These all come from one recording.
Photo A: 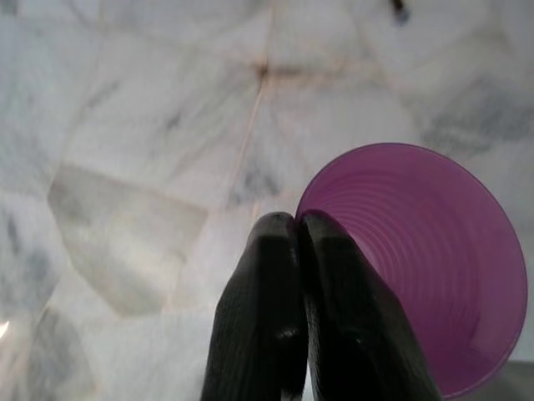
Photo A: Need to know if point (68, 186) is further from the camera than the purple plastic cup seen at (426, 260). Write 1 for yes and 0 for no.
1
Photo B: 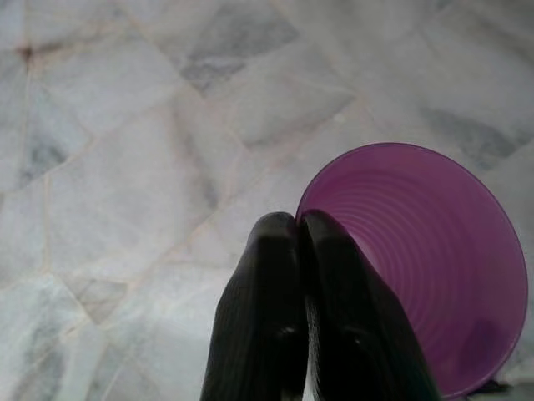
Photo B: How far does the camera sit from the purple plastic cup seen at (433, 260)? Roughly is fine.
Roughly 0.13m.
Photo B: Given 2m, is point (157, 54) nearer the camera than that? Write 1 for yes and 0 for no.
1
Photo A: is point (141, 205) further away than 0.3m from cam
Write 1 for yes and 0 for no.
1
